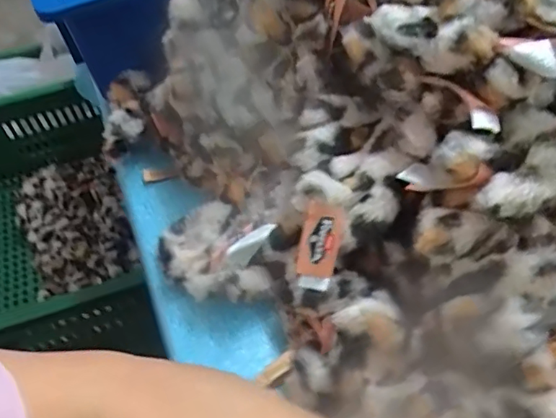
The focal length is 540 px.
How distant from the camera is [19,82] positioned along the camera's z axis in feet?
3.724

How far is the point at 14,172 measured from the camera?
95.8cm

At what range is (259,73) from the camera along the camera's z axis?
360 mm

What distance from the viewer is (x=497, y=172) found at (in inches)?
9.77

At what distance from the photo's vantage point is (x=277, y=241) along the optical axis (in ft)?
1.104

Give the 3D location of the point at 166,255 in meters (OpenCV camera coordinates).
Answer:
(-0.076, 0.031, 0.365)

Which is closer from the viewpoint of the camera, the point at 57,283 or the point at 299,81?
the point at 299,81

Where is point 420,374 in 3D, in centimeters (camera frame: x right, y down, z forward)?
(7.4, 8.5, 27.7)

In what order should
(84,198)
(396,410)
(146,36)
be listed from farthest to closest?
(84,198) → (146,36) → (396,410)

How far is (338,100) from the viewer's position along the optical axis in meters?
0.331

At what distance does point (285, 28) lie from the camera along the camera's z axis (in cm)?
35.6

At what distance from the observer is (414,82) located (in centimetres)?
27.9

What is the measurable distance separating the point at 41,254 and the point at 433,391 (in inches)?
28.87

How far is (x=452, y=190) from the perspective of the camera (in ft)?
0.883

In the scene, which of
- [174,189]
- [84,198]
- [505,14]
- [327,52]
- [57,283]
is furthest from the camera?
[84,198]

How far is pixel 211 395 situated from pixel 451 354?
0.122 m

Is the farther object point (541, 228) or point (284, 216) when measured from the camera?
point (284, 216)

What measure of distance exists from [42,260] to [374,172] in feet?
2.290

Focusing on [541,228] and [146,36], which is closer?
[541,228]

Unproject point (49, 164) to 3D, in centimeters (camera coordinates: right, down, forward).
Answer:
(-40.9, -7.9, 96.2)

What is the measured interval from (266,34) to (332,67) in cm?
4.9

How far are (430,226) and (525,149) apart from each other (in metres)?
0.058

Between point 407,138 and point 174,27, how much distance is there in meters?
0.193
